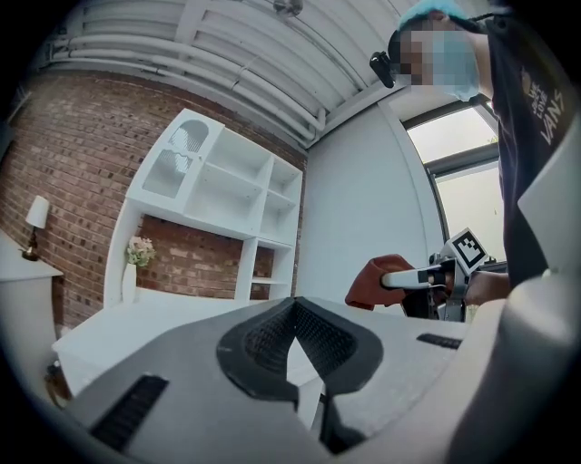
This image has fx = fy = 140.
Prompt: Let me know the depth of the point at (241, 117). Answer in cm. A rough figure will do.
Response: 119 centimeters

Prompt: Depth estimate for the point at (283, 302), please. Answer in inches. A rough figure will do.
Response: 4 inches

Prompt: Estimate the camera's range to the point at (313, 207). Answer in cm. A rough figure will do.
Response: 141 centimeters

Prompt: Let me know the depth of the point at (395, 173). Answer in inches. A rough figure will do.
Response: 32 inches

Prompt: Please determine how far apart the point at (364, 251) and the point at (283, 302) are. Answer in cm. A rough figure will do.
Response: 94 centimeters

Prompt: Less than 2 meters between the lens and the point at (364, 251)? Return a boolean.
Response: True

